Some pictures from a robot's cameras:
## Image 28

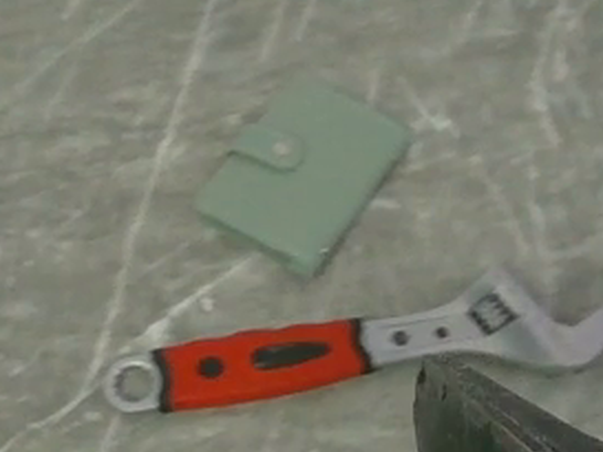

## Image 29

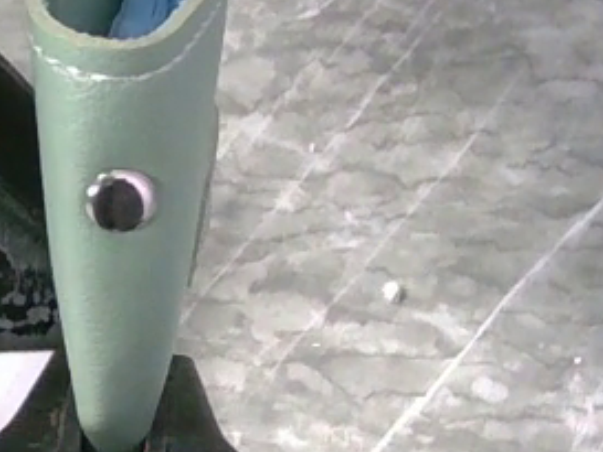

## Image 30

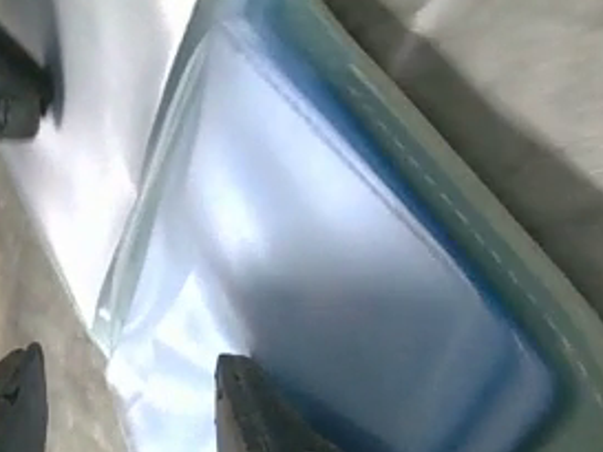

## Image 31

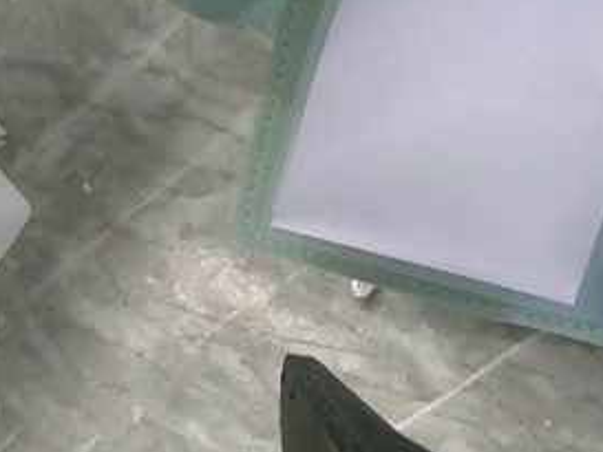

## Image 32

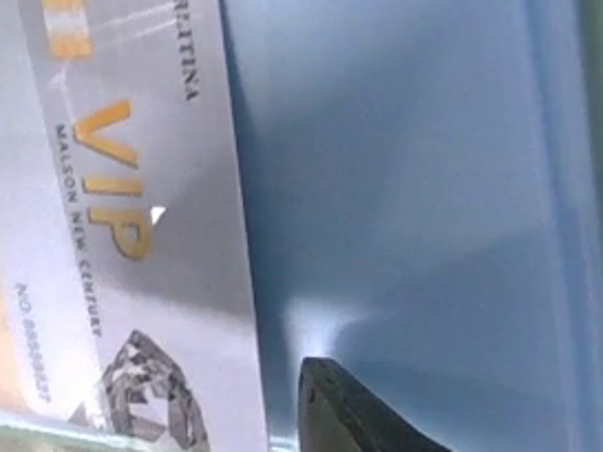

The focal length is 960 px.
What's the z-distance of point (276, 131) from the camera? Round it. 0.14 meters
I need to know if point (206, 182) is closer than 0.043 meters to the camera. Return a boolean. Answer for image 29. false
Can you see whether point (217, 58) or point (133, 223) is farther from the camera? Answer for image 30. point (133, 223)
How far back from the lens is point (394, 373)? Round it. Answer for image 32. 0.15 meters
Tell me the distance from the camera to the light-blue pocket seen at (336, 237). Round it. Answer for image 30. 0.13 meters
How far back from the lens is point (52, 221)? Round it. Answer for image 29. 0.09 meters
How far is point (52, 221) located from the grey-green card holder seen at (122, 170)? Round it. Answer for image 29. 0.01 meters
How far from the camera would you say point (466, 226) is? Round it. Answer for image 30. 0.11 meters
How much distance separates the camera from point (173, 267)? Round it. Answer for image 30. 0.16 meters
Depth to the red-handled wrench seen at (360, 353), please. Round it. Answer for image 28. 0.49 meters
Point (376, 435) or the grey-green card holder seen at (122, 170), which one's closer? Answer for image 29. the grey-green card holder seen at (122, 170)
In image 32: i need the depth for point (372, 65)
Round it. 0.14 meters
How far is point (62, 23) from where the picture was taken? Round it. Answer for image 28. 0.62 meters
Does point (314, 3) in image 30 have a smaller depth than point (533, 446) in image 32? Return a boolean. true
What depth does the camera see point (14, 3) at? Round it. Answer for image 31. 0.24 meters
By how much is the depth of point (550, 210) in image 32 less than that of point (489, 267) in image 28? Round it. 0.39 meters
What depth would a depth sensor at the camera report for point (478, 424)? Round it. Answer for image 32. 0.15 meters
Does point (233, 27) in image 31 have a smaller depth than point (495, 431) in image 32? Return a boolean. false
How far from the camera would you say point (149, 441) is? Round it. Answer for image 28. 0.48 meters
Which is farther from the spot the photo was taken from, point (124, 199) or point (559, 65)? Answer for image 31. point (124, 199)
